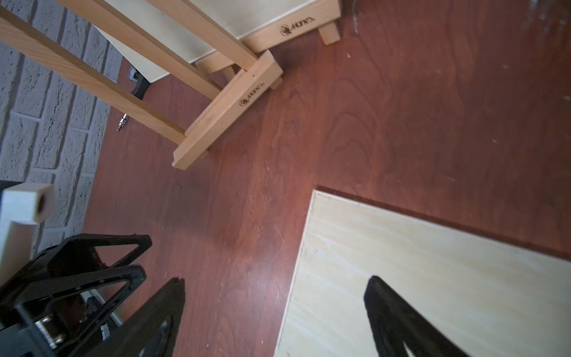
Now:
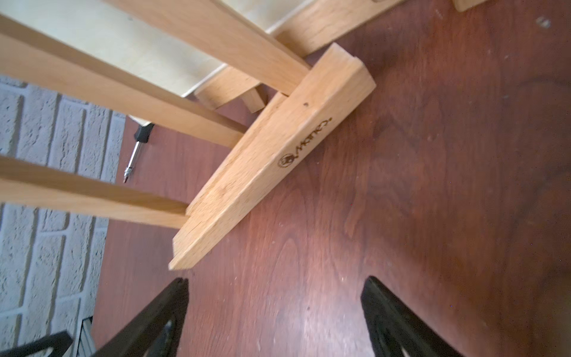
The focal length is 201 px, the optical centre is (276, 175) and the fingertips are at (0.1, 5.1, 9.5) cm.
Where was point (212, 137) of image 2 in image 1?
[204, 91]
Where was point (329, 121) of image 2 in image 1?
[263, 84]
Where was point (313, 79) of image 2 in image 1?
[257, 64]
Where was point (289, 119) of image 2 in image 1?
[245, 82]
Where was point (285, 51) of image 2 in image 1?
[244, 49]
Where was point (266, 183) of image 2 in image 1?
[232, 115]
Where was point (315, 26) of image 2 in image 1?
[259, 40]
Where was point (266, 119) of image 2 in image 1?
[235, 82]
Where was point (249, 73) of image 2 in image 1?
[228, 56]
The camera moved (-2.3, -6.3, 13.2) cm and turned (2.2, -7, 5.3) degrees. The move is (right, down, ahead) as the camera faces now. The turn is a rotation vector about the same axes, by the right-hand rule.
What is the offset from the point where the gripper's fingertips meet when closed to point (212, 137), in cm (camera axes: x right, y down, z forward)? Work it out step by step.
Same point in image 1: (204, 91)
Lens distortion: small, but non-square pixels can throw off triangulation
Depth by eye ≈ 15.0 cm
Right of the camera = (x − centre x) × depth / focal length = (212 − 276) × 15.0 / 201 = -4.8 cm
Down from the camera = (y − centre y) × depth / focal length = (137 − 175) × 15.0 / 201 = -2.8 cm
Offset = (right, down, depth) − fingertips = (-4.8, -2.8, 15.0) − (0.1, 5.1, 9.5) = (-4.9, -7.9, 5.5) cm
If I closed now, would that point be between the fingertips? no
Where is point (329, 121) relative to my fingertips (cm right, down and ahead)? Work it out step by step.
Same point in image 1: (263, 84)
Lens distortion: small
Corrected for the turn = (263, 84) rotated by (-2.2, 7, -5.3) degrees = (280, 94)
Shift in x = 280 − 329 = -49 px
Pixels from centre = 280 − 276 = 4 px
Depth = (focal length × move right − pixels from centre × move ahead) / shift = (201 × (-2.3) − 4 × 13.2) / (-49) = (-462.3 − 52.8) / (-49) = -515.1 / (-49) = 10.5 cm
Right of the camera = (x − centre x) × depth / focal length = (329 − 276) × 10.5 / 201 = 2.8 cm
Down from the camera = (y − centre y) × depth / focal length = (121 − 175) × 10.5 / 201 = -2.8 cm
Offset = (right, down, depth) − fingertips = (2.8, -2.8, 10.5) − (0.1, 5.1, 9.5) = (2.7, -7.9, 1.0) cm
If I closed now, would that point be between the fingertips? no
